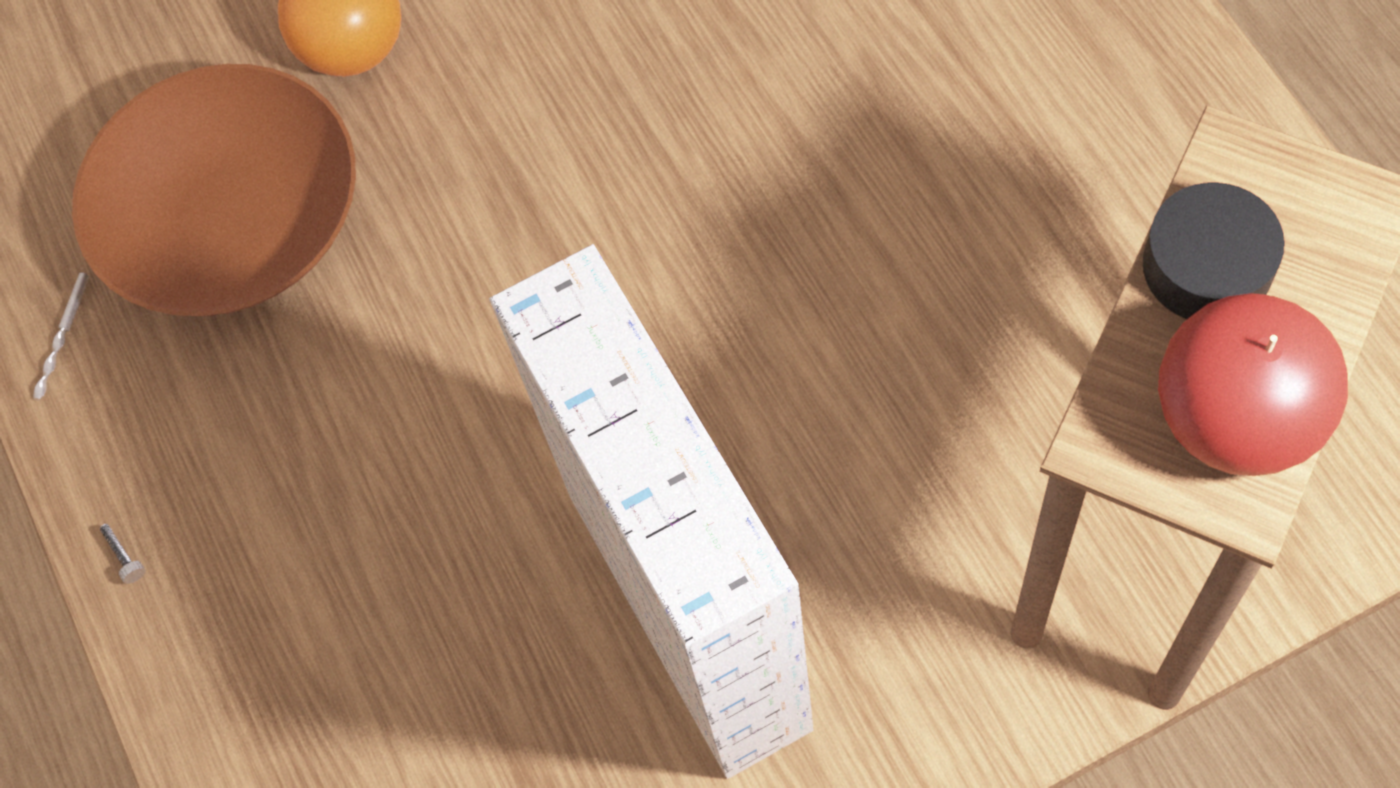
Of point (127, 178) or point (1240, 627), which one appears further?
point (127, 178)

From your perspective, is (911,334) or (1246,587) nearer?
(1246,587)

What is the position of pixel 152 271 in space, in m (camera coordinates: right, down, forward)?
(-0.344, -0.077, 1.190)

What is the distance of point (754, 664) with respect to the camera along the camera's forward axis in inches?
34.63

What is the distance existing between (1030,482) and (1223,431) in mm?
364

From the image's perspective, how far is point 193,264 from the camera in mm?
1199

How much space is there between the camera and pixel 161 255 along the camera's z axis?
1201mm

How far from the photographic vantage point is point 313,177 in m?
1.211

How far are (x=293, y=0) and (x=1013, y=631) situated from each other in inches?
23.35

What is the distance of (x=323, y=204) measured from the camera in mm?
1200

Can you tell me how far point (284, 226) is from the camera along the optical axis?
120.5 centimetres

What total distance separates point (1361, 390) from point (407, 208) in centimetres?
59.3

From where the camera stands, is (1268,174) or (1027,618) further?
(1027,618)

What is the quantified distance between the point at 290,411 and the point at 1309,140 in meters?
0.650

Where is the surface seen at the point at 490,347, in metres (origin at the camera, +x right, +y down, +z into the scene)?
(-0.129, -0.029, 1.163)

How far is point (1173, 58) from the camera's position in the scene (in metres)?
1.206

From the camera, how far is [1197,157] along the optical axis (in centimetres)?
84.5
